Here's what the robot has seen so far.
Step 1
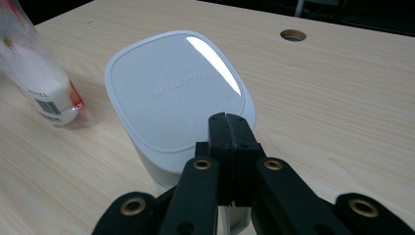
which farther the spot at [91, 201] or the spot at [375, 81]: the spot at [375, 81]
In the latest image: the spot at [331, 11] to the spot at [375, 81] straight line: 160 centimetres
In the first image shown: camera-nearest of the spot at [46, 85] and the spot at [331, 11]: the spot at [46, 85]
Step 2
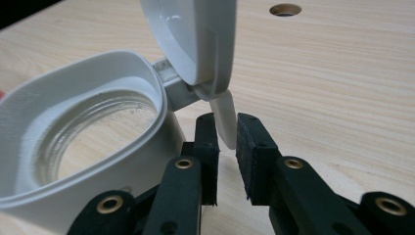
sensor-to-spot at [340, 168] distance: 16 centimetres
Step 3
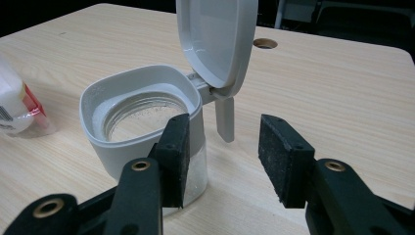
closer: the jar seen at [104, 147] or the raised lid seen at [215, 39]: the jar
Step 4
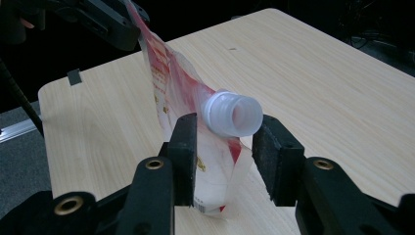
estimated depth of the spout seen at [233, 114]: 8 centimetres
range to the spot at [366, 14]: 153 centimetres
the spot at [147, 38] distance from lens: 16 centimetres
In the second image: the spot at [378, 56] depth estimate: 24 centimetres
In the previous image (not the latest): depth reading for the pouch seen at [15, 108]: 22 centimetres
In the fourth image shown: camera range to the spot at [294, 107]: 35 centimetres
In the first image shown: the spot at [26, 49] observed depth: 20 centimetres
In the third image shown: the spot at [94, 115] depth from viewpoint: 15 centimetres
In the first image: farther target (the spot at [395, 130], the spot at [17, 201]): the spot at [395, 130]
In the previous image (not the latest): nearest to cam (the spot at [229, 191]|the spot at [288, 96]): the spot at [229, 191]
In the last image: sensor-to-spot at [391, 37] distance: 145 centimetres
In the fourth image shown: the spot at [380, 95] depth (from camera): 36 centimetres
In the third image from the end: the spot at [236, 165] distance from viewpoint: 18 centimetres
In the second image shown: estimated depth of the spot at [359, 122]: 19 centimetres
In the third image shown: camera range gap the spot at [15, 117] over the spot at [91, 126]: 8 centimetres
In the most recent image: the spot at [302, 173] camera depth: 7 centimetres
